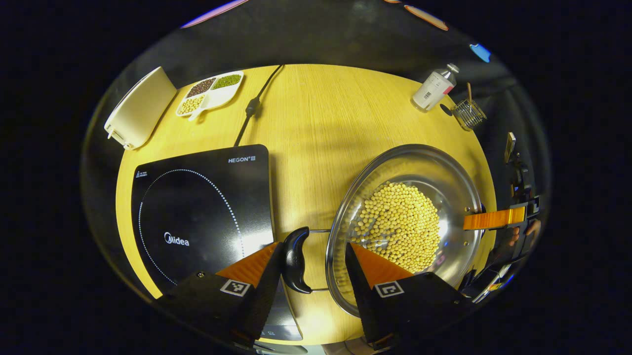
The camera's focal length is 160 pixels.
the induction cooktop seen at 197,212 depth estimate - 5.4 in
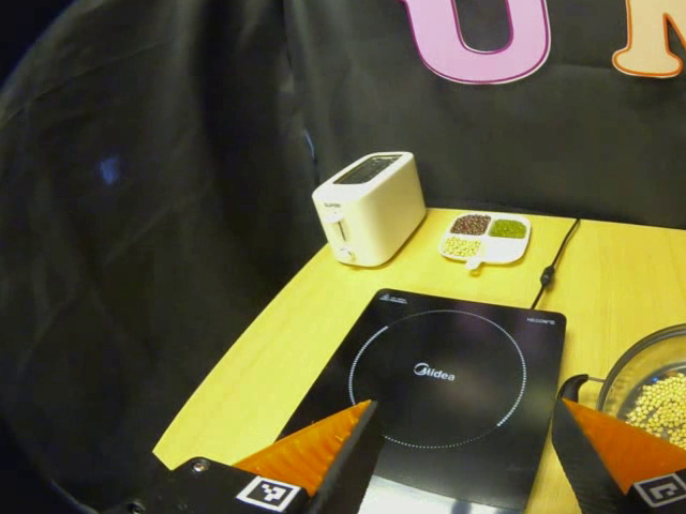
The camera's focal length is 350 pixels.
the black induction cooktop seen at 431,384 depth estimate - 12.4 in
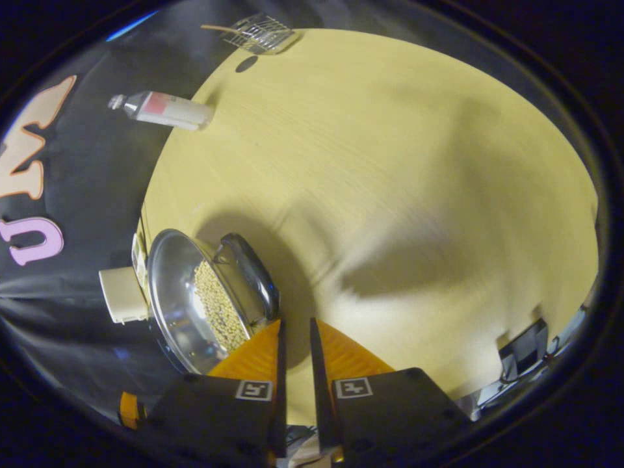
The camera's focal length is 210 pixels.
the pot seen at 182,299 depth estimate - 10.9 in
